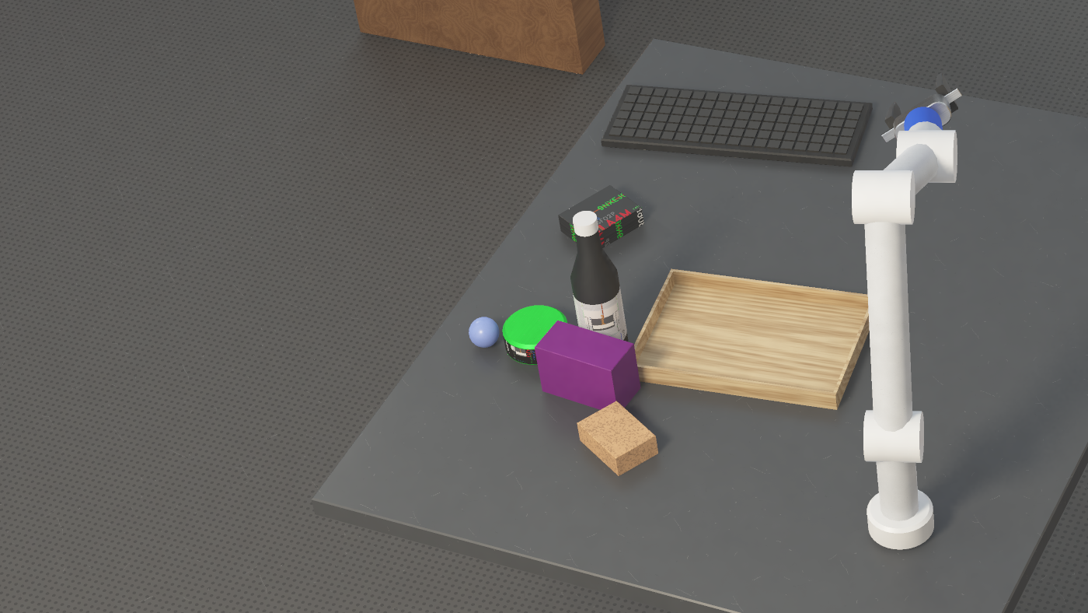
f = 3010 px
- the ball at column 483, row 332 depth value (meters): 3.90
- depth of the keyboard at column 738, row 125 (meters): 4.18
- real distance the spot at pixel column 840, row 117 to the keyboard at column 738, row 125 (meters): 0.14
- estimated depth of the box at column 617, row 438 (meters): 3.71
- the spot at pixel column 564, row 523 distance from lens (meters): 3.66
